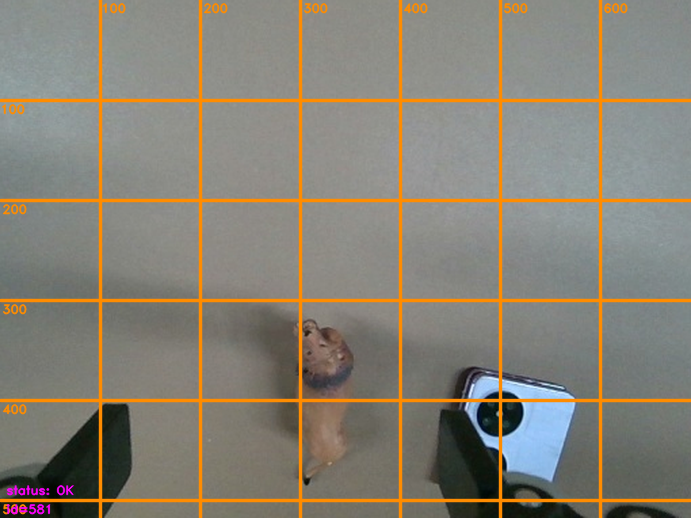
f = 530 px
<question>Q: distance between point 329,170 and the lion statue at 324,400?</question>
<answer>0.140 m.</answer>
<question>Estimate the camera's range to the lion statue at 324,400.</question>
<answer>0.294 m.</answer>
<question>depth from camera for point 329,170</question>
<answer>0.331 m.</answer>
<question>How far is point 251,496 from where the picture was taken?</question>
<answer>0.360 m.</answer>
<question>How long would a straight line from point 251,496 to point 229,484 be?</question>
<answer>0.017 m.</answer>
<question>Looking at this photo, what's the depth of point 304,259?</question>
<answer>0.338 m.</answer>
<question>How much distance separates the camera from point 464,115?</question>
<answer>0.334 m.</answer>
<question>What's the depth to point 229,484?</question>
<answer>0.357 m.</answer>
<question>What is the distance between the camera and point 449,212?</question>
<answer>0.343 m.</answer>
